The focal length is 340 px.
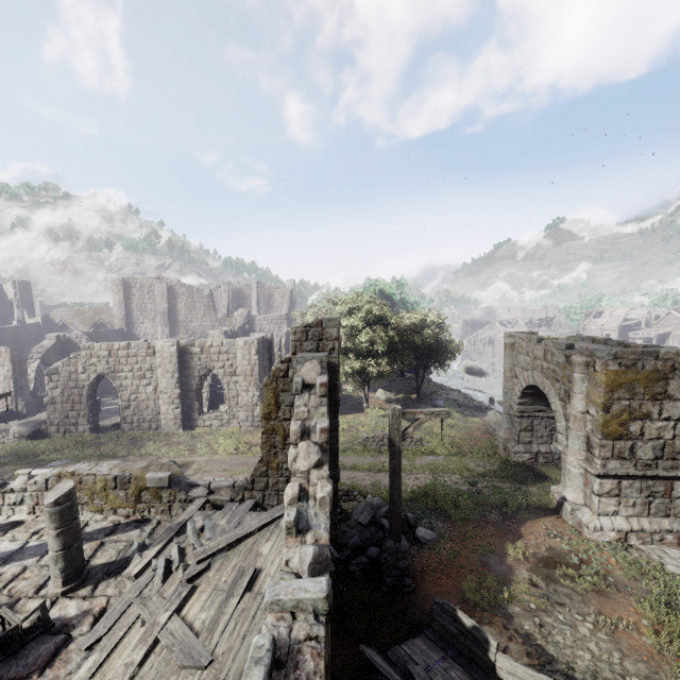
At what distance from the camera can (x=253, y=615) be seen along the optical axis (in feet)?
19.2

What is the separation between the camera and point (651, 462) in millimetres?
10445

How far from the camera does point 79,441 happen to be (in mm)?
20375

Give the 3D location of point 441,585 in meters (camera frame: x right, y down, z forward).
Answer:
(2.66, 6.44, 8.91)

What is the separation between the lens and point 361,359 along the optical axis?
23.9 m

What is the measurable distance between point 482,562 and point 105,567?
32.0ft

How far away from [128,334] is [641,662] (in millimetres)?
46884

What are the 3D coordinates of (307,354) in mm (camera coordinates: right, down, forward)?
(-829, 367, 8695)

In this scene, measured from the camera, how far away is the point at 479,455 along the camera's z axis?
54.2ft

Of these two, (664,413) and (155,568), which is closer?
(155,568)

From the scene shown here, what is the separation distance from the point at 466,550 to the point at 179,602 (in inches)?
313

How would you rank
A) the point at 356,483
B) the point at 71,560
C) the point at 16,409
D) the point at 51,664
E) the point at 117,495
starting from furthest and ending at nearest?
the point at 16,409 → the point at 356,483 → the point at 117,495 → the point at 71,560 → the point at 51,664

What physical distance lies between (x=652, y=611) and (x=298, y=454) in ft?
28.6

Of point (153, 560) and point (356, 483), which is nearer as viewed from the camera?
point (153, 560)

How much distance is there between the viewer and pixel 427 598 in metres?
8.52

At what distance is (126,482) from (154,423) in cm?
1347

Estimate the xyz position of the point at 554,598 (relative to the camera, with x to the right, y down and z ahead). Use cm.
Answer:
(523, 633, 831)

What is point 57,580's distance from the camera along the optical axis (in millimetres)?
7242

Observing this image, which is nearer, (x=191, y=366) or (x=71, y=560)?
(x=71, y=560)

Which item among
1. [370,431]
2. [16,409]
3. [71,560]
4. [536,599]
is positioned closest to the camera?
[71,560]

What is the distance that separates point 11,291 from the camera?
42.0 metres

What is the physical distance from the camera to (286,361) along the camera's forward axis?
31.3 feet

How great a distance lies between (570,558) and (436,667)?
5.88 m
